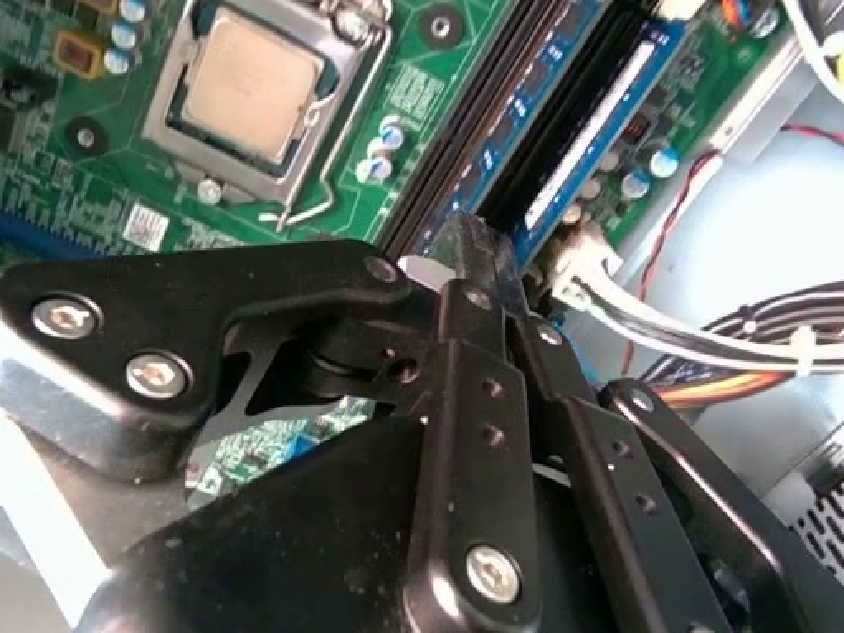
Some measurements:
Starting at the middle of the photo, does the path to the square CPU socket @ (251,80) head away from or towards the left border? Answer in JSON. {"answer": "towards"}
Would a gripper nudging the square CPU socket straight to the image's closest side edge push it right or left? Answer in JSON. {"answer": "left"}
